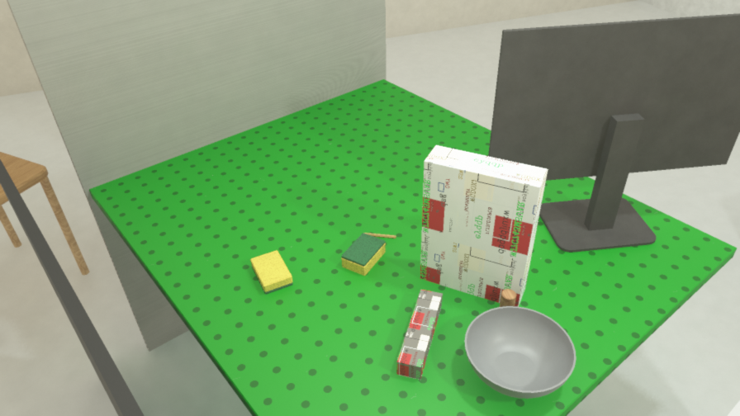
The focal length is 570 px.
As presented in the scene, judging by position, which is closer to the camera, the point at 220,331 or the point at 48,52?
the point at 220,331

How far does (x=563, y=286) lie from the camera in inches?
44.63

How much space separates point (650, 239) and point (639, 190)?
1.37 metres

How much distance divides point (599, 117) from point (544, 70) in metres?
0.17

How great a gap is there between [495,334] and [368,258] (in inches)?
11.72

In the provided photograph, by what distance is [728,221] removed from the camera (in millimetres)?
2273

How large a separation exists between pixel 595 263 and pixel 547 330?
0.27 metres

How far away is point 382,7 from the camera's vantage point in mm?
1797

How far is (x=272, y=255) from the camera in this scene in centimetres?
119.3

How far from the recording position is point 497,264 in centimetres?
104.8

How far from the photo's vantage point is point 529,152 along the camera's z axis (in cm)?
114.2

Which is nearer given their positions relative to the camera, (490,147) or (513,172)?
(513,172)

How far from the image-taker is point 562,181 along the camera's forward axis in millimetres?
1425

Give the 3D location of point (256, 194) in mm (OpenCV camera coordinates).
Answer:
(-283, -34, 1416)

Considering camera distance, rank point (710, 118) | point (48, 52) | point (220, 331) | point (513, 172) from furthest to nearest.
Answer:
point (48, 52) → point (710, 118) → point (220, 331) → point (513, 172)

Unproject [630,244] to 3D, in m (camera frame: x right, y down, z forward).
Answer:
(0.557, 0.079, 1.216)

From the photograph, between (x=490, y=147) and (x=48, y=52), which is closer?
(x=490, y=147)

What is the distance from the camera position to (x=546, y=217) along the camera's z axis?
1.29m

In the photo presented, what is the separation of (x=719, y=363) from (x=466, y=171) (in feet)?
4.27

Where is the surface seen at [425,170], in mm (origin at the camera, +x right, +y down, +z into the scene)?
(98, -66, 1000)

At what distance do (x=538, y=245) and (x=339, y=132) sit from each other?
687 mm

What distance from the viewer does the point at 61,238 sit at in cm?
230.3

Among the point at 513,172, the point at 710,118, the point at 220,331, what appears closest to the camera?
the point at 513,172
